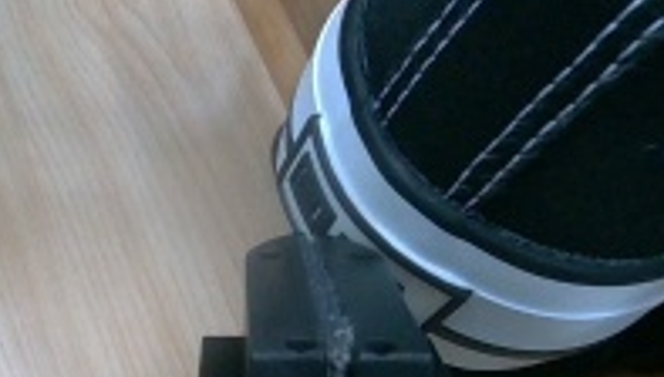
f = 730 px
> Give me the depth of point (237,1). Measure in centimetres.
41.7
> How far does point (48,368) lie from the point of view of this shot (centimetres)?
29.3
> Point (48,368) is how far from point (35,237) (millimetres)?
64
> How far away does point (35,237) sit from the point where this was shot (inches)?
12.7
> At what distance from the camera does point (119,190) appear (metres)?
0.345
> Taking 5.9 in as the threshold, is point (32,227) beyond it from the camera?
Yes
